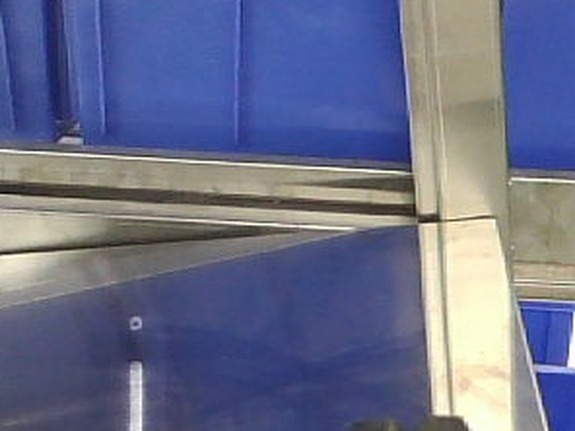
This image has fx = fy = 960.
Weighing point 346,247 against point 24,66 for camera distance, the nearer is point 346,247.
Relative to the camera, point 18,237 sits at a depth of 699 mm.
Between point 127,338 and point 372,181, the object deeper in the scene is point 372,181.
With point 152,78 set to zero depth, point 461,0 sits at -126 mm.
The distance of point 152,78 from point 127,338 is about 253 mm.
